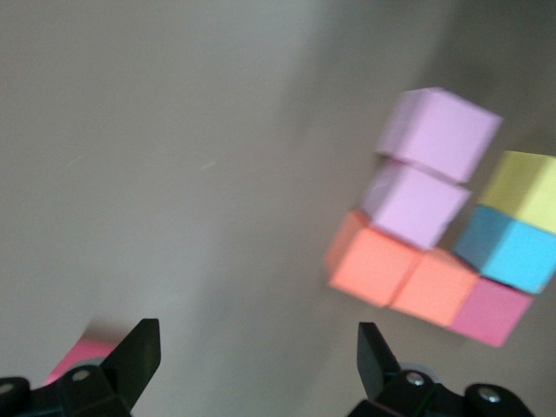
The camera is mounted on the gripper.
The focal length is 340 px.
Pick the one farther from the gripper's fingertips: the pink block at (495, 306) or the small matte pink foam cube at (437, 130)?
The pink block

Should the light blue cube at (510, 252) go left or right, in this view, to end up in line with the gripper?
Left

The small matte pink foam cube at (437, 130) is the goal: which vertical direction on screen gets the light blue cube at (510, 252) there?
Up

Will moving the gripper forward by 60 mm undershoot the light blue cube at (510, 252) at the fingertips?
Yes

